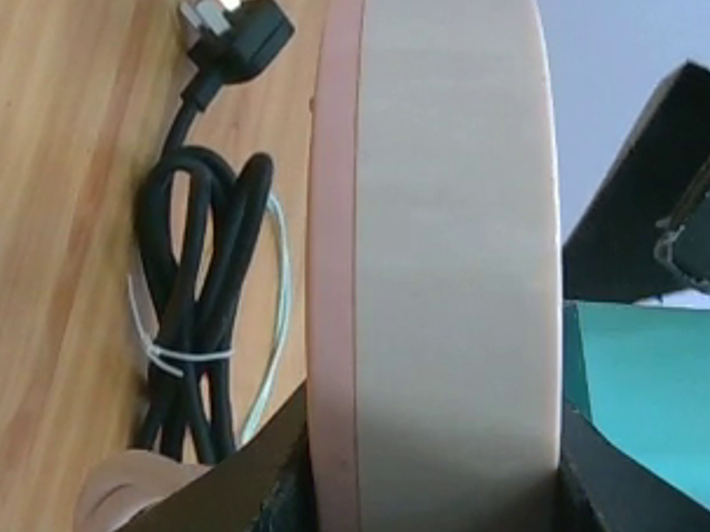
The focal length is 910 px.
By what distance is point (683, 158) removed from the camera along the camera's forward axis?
238 mm

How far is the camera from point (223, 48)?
0.362m

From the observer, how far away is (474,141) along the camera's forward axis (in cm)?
10.2

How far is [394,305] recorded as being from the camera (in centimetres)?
9.8

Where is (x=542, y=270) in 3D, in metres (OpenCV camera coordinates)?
(0.020, 0.001, 0.098)

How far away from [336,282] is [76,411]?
0.804 feet

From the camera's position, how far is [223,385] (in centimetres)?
36.4

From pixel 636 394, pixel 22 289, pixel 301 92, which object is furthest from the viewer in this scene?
pixel 301 92

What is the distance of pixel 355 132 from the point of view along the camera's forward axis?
0.339 feet

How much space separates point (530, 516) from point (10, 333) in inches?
8.35

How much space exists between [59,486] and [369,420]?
24.3 centimetres

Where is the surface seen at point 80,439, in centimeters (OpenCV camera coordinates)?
(-9.5, 6.1, 32.4)

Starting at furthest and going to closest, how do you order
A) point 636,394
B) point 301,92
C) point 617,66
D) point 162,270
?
point 617,66 > point 301,92 > point 162,270 > point 636,394

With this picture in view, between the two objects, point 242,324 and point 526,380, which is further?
point 242,324

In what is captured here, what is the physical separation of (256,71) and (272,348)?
214mm

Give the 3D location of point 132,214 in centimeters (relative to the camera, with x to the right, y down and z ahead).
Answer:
(-8.2, -1.9, 34.5)

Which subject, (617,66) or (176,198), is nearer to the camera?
(176,198)

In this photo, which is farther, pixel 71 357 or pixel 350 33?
pixel 71 357

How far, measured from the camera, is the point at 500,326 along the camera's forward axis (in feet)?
0.321

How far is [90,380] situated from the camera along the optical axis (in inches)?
12.90

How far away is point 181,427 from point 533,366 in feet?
0.928

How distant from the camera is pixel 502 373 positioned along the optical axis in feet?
0.323

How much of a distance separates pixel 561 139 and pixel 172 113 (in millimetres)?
485
